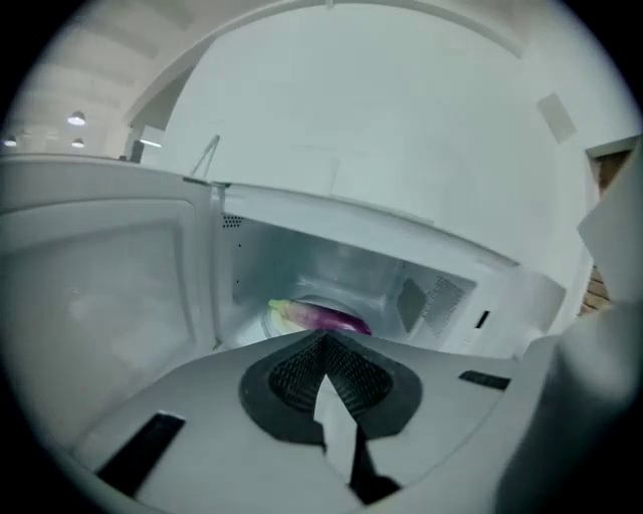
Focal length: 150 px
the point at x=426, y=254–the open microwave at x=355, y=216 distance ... 63 millimetres
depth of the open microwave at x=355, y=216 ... 111 millimetres
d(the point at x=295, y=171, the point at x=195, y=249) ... 410 millimetres
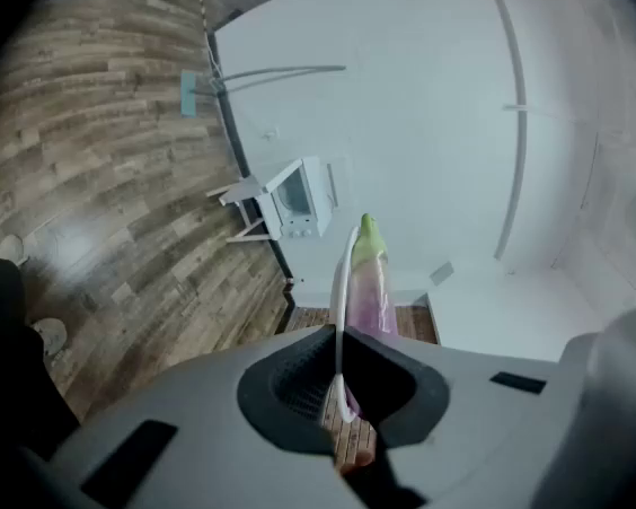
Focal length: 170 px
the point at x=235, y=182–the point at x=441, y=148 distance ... 1445 millimetres
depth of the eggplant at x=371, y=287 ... 113 millimetres
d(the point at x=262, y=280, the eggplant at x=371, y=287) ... 1471 millimetres
